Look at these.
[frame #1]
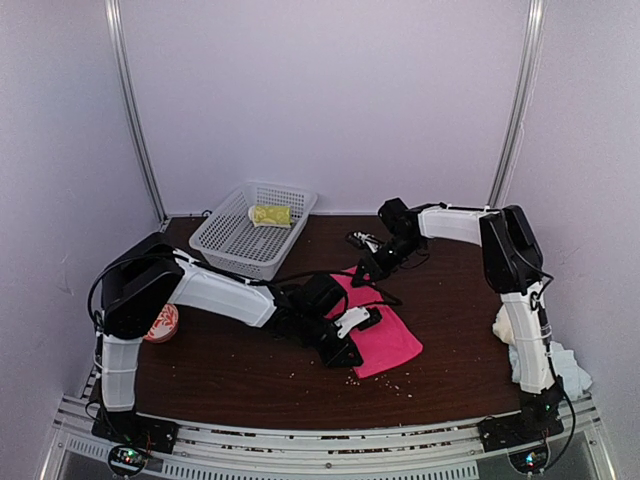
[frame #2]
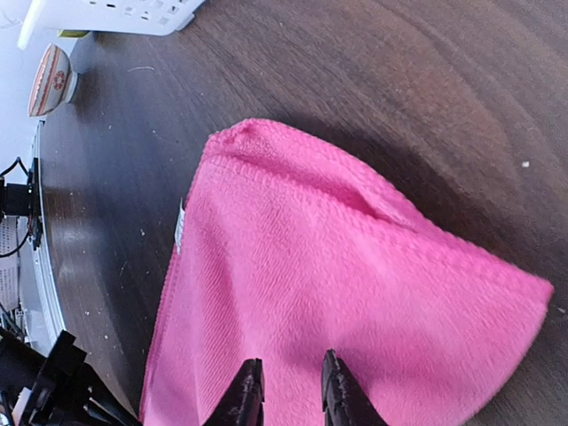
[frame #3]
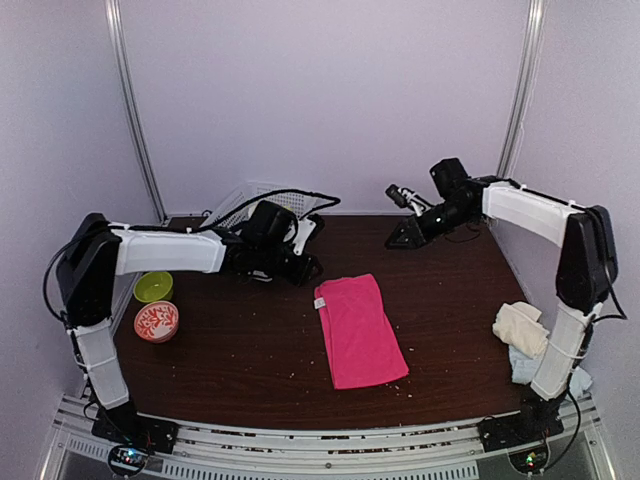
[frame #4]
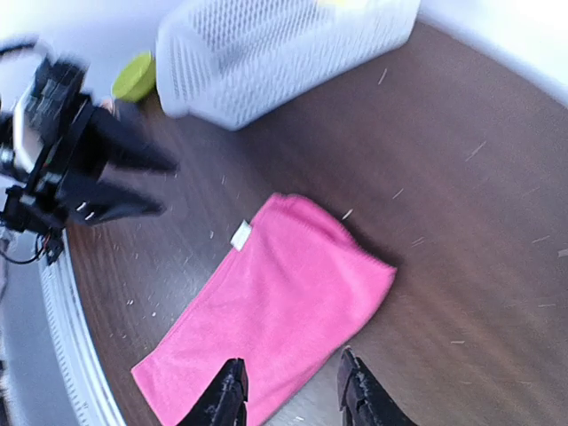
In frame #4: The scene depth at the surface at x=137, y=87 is 47.9 centimetres.
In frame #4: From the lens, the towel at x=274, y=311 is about 26.9 centimetres away.
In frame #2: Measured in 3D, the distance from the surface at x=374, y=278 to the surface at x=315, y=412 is 6.1 centimetres.
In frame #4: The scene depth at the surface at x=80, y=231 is 47.1 centimetres.
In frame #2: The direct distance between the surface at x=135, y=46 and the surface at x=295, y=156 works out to 22.6 centimetres.
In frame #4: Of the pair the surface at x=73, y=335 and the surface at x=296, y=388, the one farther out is the surface at x=73, y=335.
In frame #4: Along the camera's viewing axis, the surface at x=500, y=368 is 18.7 centimetres out.
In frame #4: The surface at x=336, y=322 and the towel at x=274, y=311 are 6.1 centimetres apart.
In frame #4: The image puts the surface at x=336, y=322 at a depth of 24.1 centimetres.
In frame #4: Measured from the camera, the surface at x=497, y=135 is 24.9 centimetres away.
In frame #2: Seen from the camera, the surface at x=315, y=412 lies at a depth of 10.1 centimetres.
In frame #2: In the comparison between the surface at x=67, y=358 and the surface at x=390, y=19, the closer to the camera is the surface at x=390, y=19.
